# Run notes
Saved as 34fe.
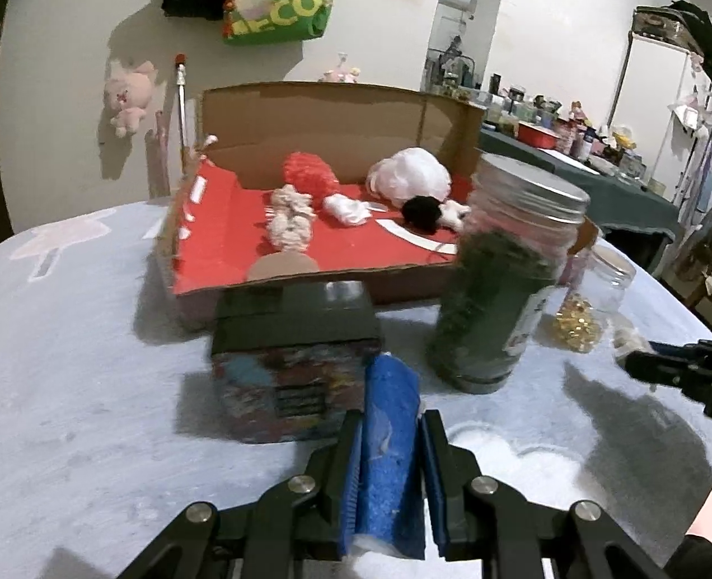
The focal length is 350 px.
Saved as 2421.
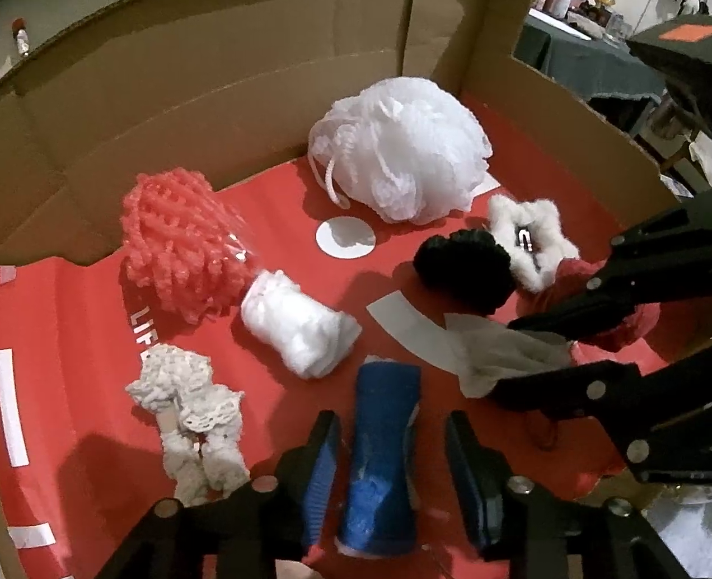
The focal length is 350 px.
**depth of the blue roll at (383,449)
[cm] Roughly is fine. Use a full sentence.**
Relative to the camera, the blue roll at (383,449) sits at a depth of 11 centimetres.

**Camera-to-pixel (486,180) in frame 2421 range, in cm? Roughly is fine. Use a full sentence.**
The estimated depth of pixel (486,180) in frame 2421 from the camera is 22 centimetres.

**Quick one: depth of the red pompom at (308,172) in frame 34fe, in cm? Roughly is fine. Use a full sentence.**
Relative to the camera, the red pompom at (308,172) in frame 34fe sits at a depth of 34 centimetres.

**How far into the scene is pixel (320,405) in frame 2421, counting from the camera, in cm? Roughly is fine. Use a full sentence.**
Pixel (320,405) in frame 2421 sits 14 centimetres from the camera.

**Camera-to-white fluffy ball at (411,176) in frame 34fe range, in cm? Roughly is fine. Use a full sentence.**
Looking through the camera, the white fluffy ball at (411,176) in frame 34fe is about 37 centimetres away.

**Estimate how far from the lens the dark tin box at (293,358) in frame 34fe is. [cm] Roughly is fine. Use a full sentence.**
Measured from the camera, the dark tin box at (293,358) in frame 34fe is 12 centimetres away.

